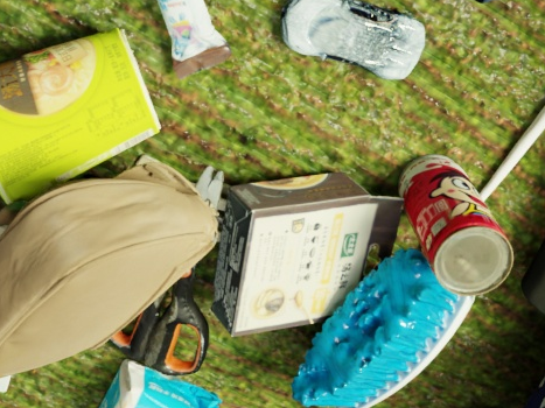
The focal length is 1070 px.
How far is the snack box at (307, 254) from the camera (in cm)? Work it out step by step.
Edge pixels: (217, 250), (392, 250)
Real span ≈ 13.5 cm
Span in pixels = 392 − 217 = 175 px
Distance = focal length × real span / span in pixels = 1070 × 13.5 / 175 = 82.5 cm
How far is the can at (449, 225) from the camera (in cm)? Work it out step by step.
Edge pixels: (415, 159), (490, 291)
Real span ≈ 11.0 cm
Span in pixels = √((490 − 415)² + (291 − 159)²) = 152 px
Distance = focal length × real span / span in pixels = 1070 × 11.0 / 152 = 77.4 cm
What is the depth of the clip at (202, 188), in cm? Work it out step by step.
Edge pixels: (134, 164), (217, 235)
Real span ≈ 8.4 cm
Span in pixels = √((217 − 134)² + (235 − 164)²) = 109 px
Distance = focal length × real span / span in pixels = 1070 × 8.4 / 109 = 82.5 cm
